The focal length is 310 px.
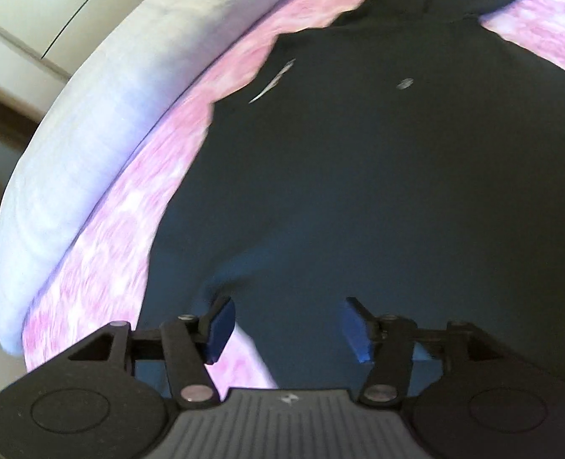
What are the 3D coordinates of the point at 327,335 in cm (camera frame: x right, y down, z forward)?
(3.8, 9.1, 25.9)

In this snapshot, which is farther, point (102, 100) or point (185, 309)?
point (102, 100)

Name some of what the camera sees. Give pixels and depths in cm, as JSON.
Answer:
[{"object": "grey ribbed cover", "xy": [289, 449], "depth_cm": 4.6}, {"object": "pink rose-patterned bedspread", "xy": [128, 228], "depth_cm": 47.0}]

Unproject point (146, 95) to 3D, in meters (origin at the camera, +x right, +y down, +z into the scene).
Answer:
(-0.247, -0.241, 0.496)

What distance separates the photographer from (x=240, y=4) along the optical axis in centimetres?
46.0

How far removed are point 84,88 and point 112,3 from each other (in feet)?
4.389

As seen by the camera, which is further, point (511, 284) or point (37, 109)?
point (37, 109)

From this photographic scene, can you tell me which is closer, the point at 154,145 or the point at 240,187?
the point at 240,187

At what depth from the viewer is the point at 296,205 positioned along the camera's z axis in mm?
320

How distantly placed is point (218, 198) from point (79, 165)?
13.92 inches

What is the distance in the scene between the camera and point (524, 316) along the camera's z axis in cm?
18.1

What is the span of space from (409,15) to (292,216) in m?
0.318

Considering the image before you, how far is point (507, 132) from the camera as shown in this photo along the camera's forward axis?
23.1 centimetres

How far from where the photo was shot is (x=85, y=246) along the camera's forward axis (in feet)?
1.759

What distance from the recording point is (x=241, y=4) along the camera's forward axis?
1.510 ft

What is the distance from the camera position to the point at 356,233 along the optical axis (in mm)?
278

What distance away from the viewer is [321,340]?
0.259m

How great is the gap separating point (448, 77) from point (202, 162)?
32.9 centimetres
